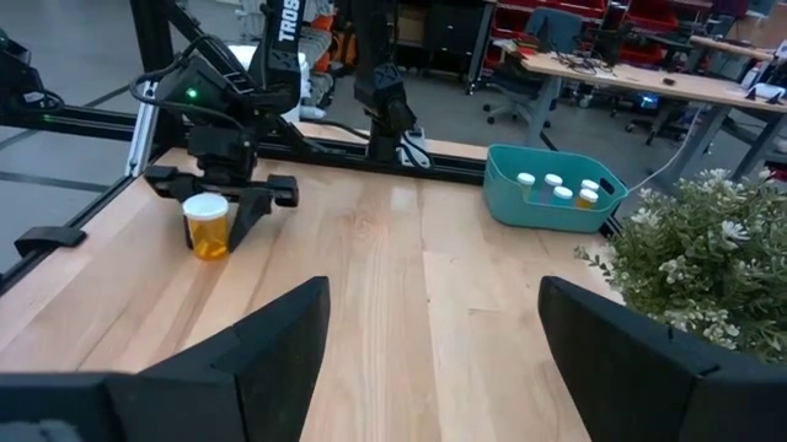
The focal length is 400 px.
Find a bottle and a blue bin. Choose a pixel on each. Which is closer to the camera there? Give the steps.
Bottle: pixel (525, 179), depth: about 60.3 cm
Blue bin: pixel (512, 160), depth: about 67.7 cm
Comparison: 60.3 < 67.7
Closer: bottle
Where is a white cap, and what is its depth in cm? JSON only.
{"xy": [205, 206], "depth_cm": 43.5}
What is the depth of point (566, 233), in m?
0.62
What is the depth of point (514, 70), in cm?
306.0
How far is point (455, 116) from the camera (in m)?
3.53
